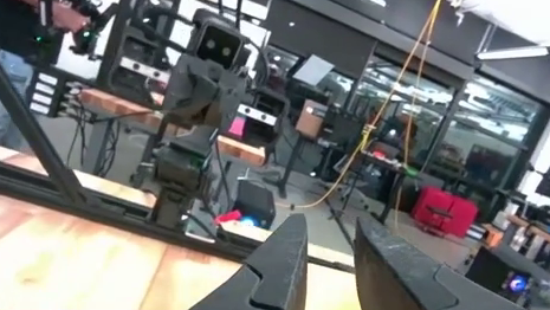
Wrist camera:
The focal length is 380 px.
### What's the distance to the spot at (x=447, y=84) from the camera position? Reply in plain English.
The range from the camera to the spot at (x=447, y=84) is 5.03m.

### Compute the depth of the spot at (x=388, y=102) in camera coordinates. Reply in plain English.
From the lens, the spot at (x=388, y=102) is about 5.01m away.

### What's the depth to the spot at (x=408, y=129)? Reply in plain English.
The spot at (x=408, y=129) appears at a camera distance of 5.02m.

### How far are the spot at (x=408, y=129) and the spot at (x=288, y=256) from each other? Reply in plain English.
The 3D distance between the spot at (x=408, y=129) and the spot at (x=288, y=256) comes to 5.27m.

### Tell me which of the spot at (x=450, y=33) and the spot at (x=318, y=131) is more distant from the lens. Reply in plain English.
Between the spot at (x=450, y=33) and the spot at (x=318, y=131), the greater distance from the camera belongs to the spot at (x=450, y=33).

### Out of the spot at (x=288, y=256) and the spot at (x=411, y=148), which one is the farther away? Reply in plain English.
Out of the spot at (x=288, y=256) and the spot at (x=411, y=148), the one further from the camera is the spot at (x=411, y=148).

